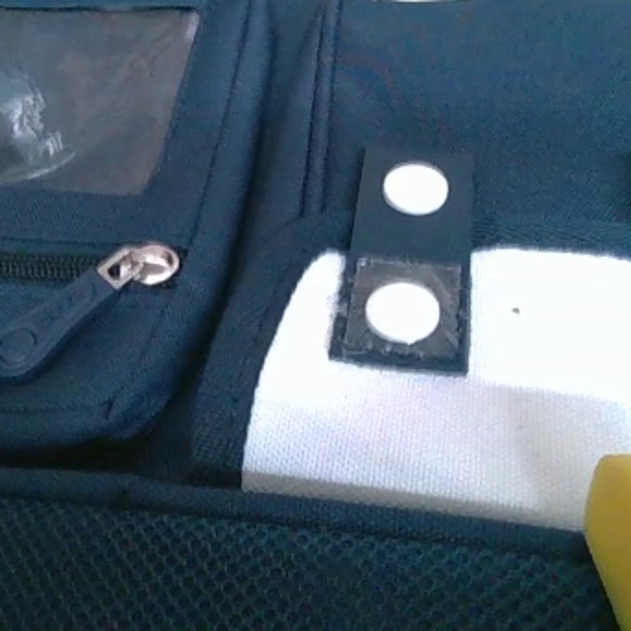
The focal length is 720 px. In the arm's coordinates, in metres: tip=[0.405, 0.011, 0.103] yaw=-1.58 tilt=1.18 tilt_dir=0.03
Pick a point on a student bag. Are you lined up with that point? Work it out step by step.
Student bag: at (541, 63)
Spot straight below the gripper: (246, 555)
Offset right in the picture ≈ 0.077 m
Offset up in the picture ≈ 0.111 m
Picture right, in the arm's axes = (cos(yaw), sin(yaw)) = (cos(-1.58), sin(-1.58)) = (-0.009, -1.000)
Picture up, in the arm's axes = (-sin(yaw), cos(yaw)) = (1.000, -0.009)
Move = offset right × picture right + offset up × picture up = 0.077 × (-0.009, -1.000) + 0.111 × (1.000, -0.009) = (0.110, -0.078) m
Goal = tip + move = (0.405, 0.011) + (0.110, -0.078) = (0.515, -0.067) m
Distance to move = √(0.110² + (-0.078)²) = 0.135 m
Lined up (within 0.02 m)? 0.135 ≥ 0.02, so no
